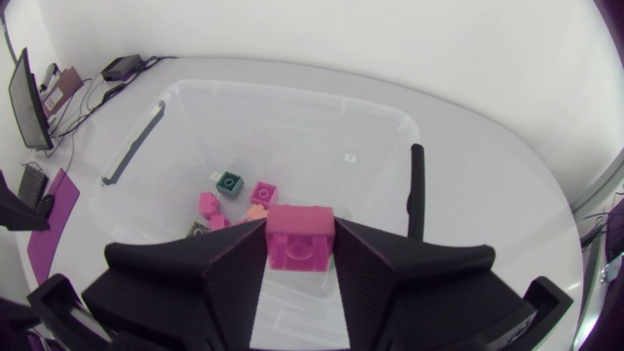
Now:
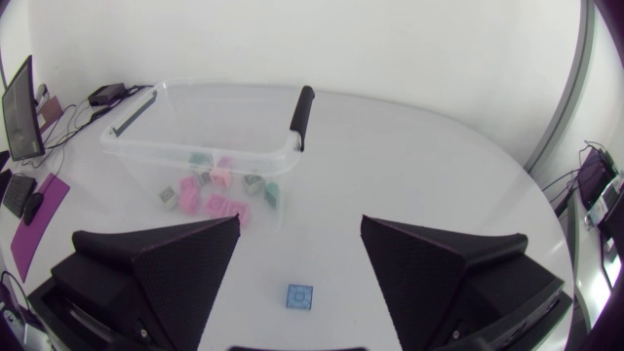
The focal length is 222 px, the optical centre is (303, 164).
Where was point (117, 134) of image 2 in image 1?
[110, 182]
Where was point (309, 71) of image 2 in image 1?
[369, 56]
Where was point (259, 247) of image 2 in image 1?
[305, 310]
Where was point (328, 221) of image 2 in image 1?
hidden
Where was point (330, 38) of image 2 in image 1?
[399, 20]
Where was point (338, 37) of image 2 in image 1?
[410, 20]
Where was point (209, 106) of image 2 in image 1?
[241, 123]
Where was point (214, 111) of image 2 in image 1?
[250, 131]
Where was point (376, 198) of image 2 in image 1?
hidden
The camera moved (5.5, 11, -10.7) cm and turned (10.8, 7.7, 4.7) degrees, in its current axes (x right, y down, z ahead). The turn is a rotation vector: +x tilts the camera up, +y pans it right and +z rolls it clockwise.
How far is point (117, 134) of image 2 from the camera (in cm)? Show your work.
In image 1: (110, 182)
Lens distortion: too large to triangulate
Depth by eye ≈ 24.3 cm
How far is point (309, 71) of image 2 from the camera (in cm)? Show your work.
In image 1: (369, 56)
Lens distortion: too large to triangulate
Depth by eye ≈ 64.7 cm
